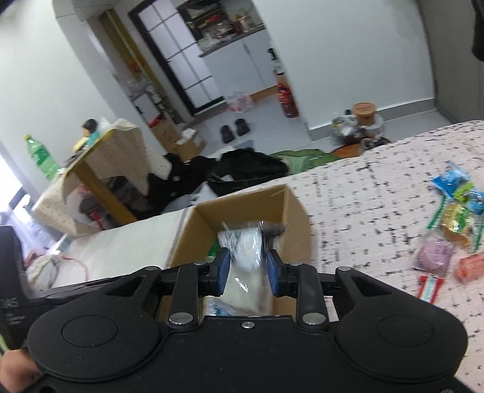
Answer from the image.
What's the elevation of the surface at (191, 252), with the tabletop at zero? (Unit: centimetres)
8.1
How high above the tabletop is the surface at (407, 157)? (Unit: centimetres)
0.0
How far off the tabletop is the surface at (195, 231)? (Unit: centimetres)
8.6
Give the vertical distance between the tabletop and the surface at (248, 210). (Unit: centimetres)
7.5
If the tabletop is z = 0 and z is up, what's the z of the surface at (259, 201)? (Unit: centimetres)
8.5
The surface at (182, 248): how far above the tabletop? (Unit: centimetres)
9.9
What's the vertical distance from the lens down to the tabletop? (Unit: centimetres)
27.8
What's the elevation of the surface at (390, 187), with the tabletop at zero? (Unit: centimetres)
0.0
